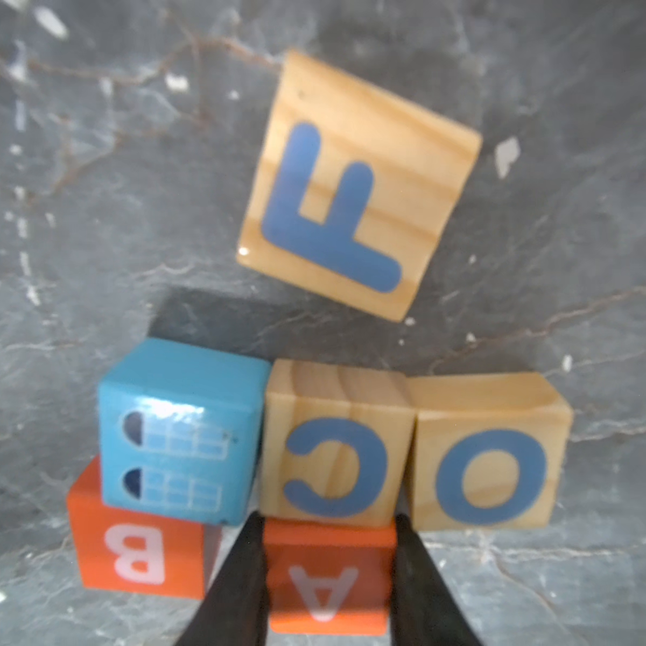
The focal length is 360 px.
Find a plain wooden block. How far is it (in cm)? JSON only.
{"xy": [492, 422], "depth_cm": 7.0}
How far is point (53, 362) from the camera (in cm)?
8.3
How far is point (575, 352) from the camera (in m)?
0.08
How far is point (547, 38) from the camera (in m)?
0.06
